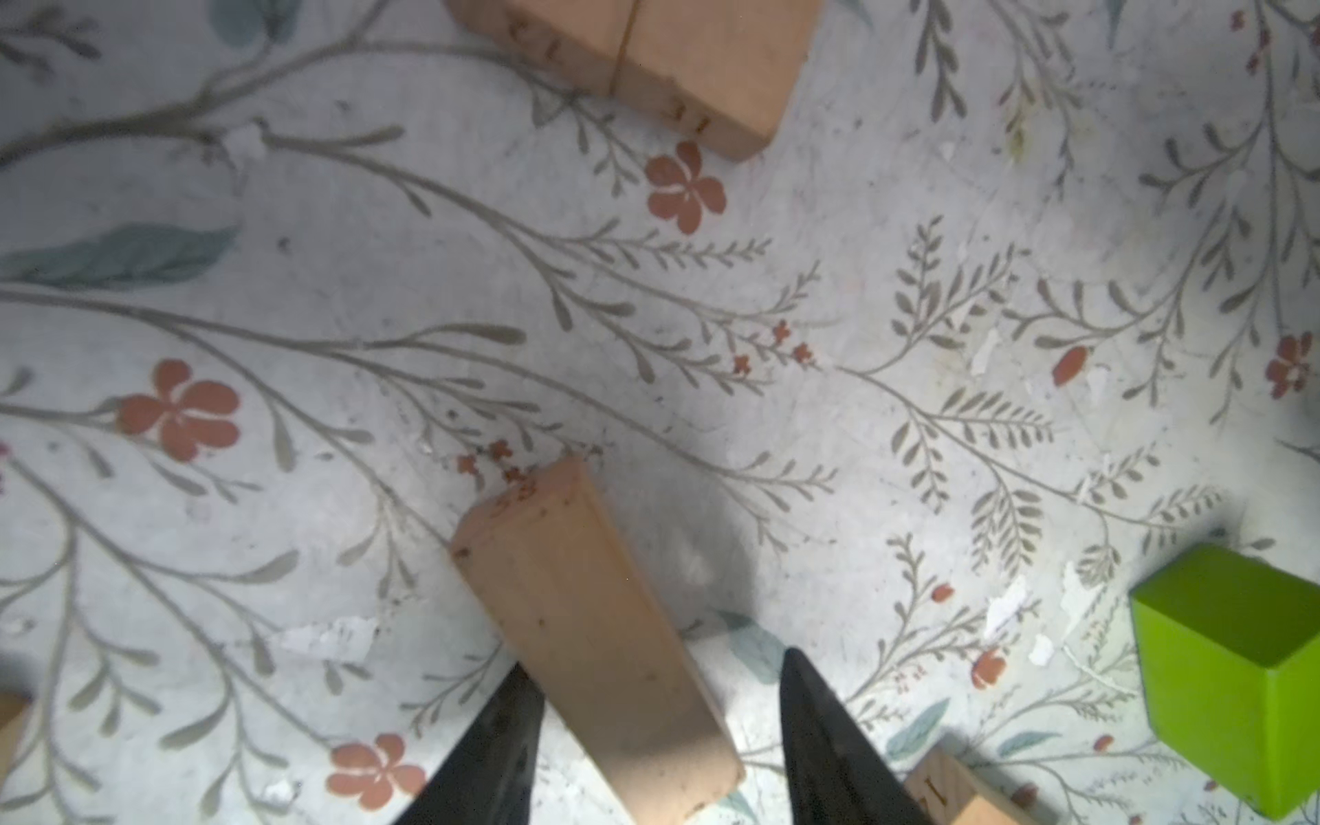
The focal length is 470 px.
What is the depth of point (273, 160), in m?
0.068
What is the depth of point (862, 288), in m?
0.095
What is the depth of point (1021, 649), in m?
0.132
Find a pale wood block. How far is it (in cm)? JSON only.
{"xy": [712, 56], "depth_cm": 6.5}
